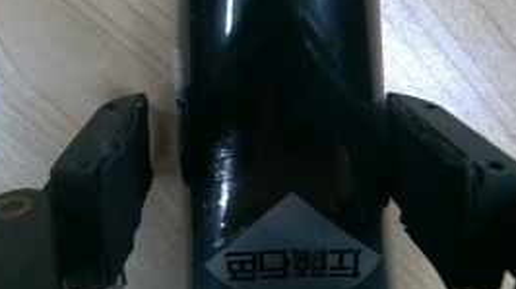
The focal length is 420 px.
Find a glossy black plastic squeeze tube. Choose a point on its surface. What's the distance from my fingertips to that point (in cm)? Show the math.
Where the fingertips would meet: at (261, 123), depth ~ 11.2 cm
Glossy black plastic squeeze tube: at (282, 68), depth ~ 7.0 cm
Forward = object depth - fingertip depth = 7.0 - 11.2 = -4.2 cm
Right of the fingertips ~ 0.0 cm
Down from the fingertips ~ -1.1 cm
Distance = sqrt(forward**2 + right**2 + down**2) = sqrt((-4.2)**2 + 0.0**2 + (-1.1)**2) = 4.3 cm
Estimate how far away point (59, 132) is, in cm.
11.0
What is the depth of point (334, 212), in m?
0.075
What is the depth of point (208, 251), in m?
0.078
